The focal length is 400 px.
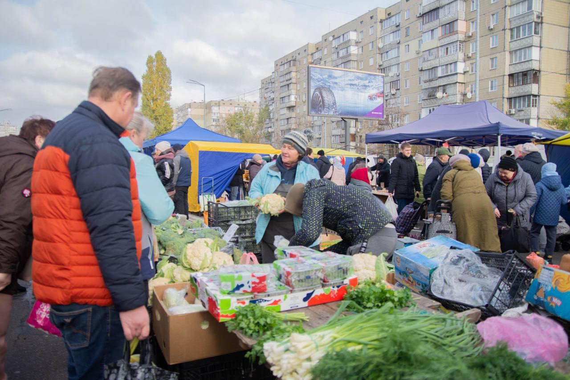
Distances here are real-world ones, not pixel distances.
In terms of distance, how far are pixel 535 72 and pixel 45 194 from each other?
143 ft

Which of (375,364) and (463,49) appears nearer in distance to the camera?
(375,364)

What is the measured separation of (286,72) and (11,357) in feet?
259

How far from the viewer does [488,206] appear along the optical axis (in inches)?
214

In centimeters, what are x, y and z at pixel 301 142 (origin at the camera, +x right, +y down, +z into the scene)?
(17, -49, 419)

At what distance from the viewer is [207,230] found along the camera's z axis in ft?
17.9

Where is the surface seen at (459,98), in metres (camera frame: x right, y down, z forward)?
(18.00, -9.42, 41.75)

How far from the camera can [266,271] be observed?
8.11 feet

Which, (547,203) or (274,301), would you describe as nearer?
(274,301)

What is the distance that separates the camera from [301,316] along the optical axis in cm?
222

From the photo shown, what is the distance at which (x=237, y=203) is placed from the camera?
6703 mm

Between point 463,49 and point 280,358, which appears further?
point 463,49

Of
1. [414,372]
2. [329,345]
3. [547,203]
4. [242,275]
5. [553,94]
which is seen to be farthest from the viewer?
[553,94]

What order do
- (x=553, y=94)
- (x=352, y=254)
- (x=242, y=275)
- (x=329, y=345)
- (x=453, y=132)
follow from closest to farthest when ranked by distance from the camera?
(x=329, y=345) → (x=242, y=275) → (x=352, y=254) → (x=453, y=132) → (x=553, y=94)

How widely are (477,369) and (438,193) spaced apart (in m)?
5.62

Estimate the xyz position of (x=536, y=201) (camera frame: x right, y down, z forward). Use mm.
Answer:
(4286, 197, 6883)

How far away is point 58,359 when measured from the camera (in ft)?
12.5

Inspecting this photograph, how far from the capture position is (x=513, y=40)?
123 feet

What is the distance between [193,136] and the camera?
16.0 metres

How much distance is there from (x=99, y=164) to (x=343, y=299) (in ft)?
5.36

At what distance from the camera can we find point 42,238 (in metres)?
1.77

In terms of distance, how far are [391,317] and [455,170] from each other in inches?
179

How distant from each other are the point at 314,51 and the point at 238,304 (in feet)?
241
